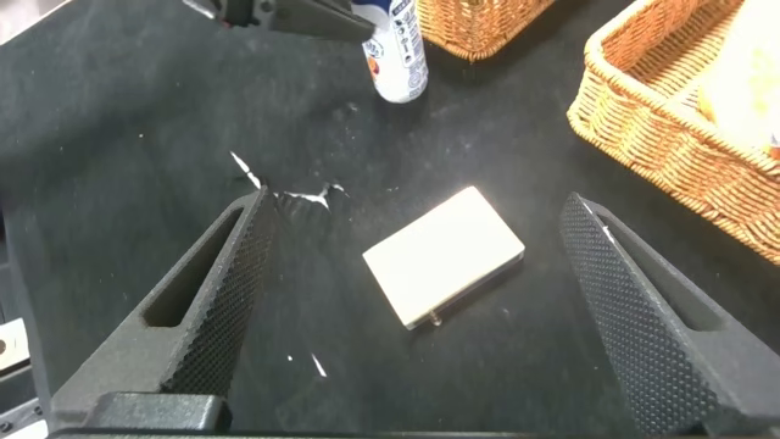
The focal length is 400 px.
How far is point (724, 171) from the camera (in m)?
0.233
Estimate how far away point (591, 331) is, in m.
0.250
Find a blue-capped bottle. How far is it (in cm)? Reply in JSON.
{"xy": [394, 49], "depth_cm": 31.7}
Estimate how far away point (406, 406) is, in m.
0.255
